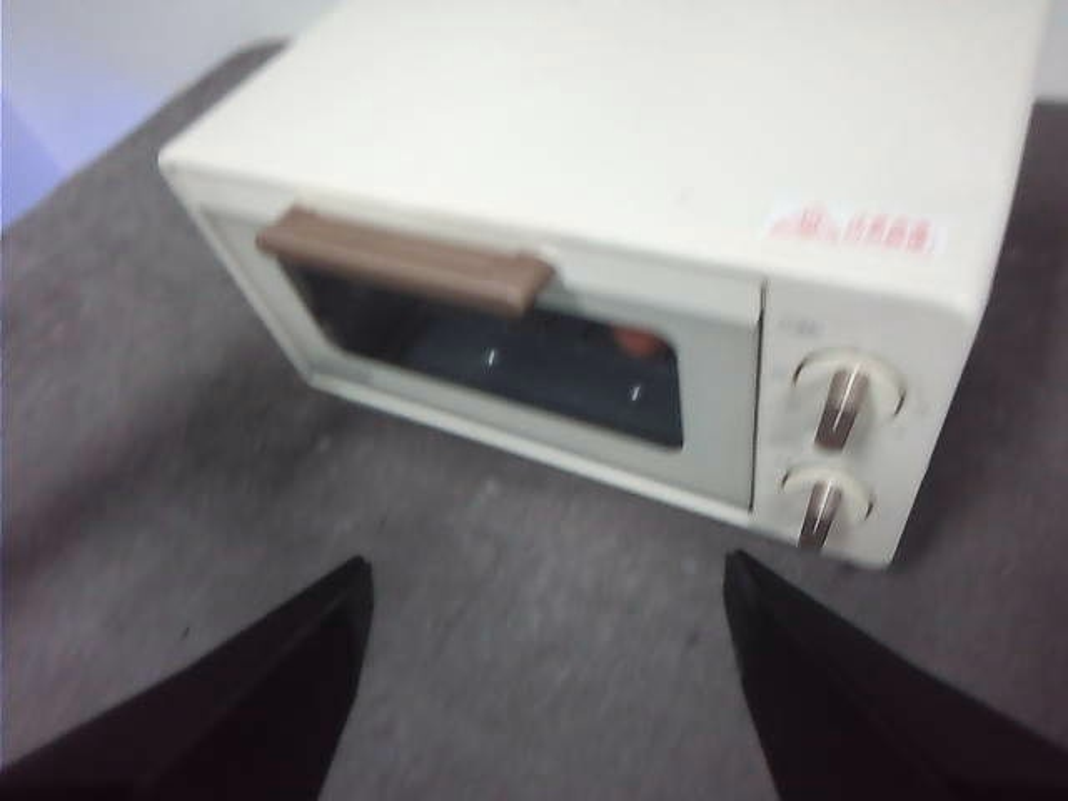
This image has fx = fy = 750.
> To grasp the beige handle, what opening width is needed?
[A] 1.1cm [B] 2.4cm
B
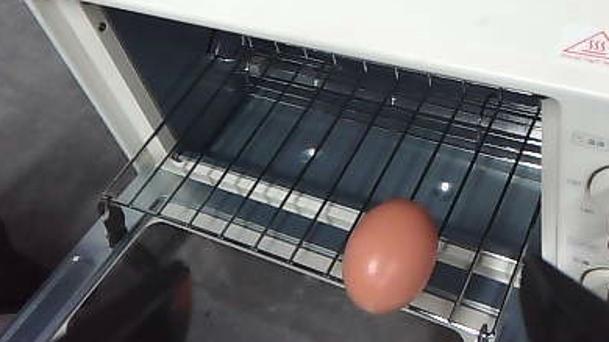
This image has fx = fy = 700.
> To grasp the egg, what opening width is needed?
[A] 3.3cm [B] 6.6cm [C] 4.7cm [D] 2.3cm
C
